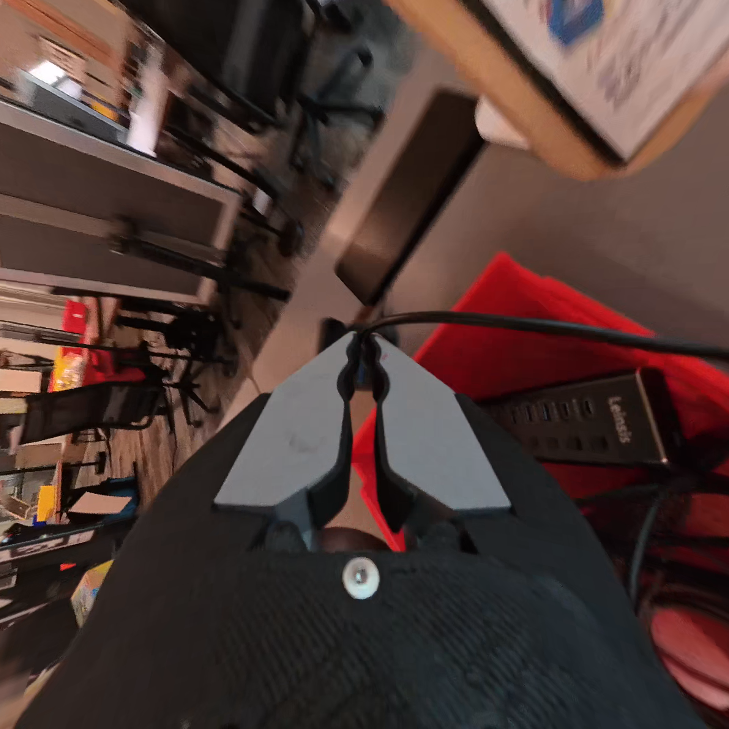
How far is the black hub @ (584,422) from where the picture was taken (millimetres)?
182 millimetres
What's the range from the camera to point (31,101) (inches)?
43.5 inches
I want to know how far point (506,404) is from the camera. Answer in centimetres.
23.4 centimetres
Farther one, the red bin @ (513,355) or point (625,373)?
The red bin @ (513,355)
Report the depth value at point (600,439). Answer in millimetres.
173 millimetres
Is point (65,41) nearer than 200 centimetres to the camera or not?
No
